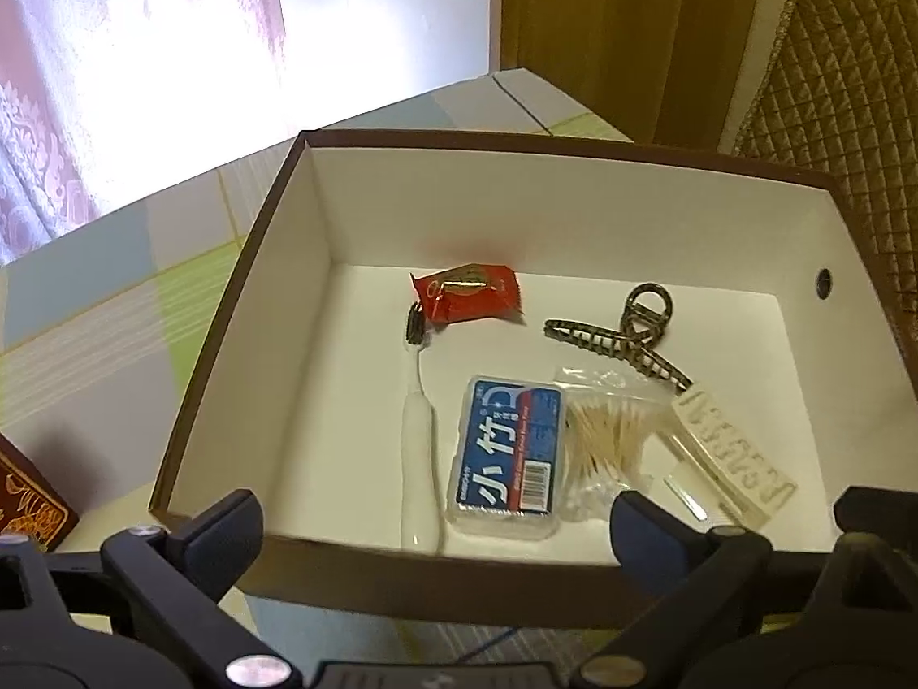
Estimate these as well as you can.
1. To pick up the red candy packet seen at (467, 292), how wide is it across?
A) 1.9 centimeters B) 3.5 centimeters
B
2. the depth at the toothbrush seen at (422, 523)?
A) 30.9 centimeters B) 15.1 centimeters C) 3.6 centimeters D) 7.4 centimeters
A
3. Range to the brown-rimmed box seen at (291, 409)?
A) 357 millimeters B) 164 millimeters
A
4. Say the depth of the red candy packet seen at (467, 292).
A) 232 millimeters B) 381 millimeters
B
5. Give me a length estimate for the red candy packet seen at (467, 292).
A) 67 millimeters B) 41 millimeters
A
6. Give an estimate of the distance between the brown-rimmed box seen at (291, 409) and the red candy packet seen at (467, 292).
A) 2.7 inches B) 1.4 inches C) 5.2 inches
C
